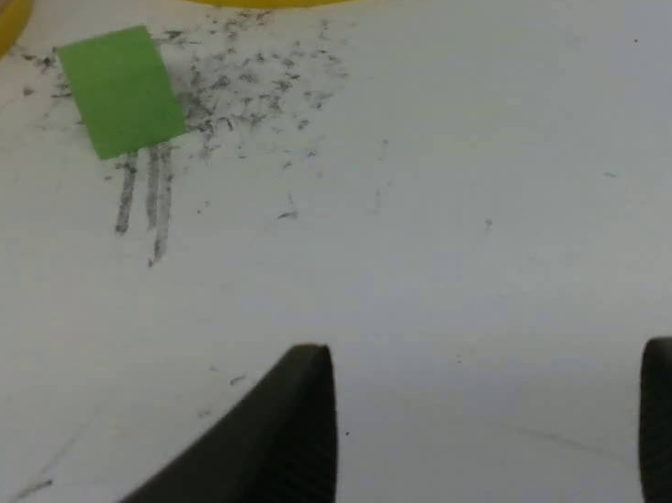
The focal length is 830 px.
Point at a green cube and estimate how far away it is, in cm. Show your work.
Location: (120, 85)
Endpoints: (101, 35), (143, 147)
Size in the image = √((143 − 101)² + (147 − 35)²) = 120 px
Physical size ≈ 4.6 cm
Distance from the camera = focal length × physical size ÷ size in the image = 830 × 4.6 ÷ 120 = 31.8 cm
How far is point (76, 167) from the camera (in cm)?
32.9
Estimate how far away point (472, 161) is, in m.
0.324
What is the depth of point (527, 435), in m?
0.236
